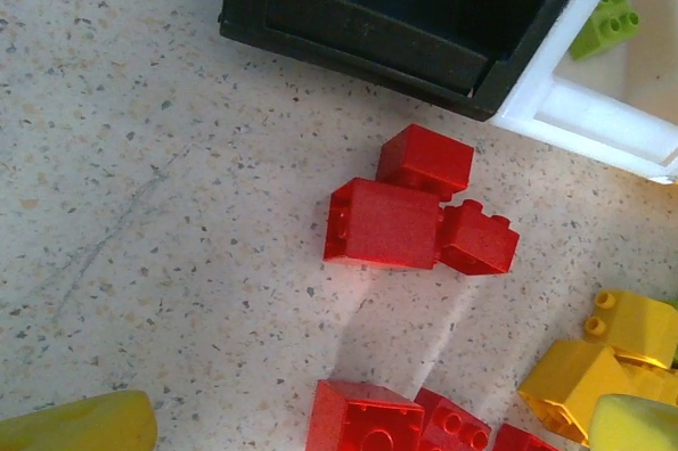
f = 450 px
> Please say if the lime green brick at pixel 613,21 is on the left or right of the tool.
right
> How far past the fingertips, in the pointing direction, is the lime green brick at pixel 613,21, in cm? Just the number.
20.8
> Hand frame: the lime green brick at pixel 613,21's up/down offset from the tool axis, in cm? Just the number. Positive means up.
7.7
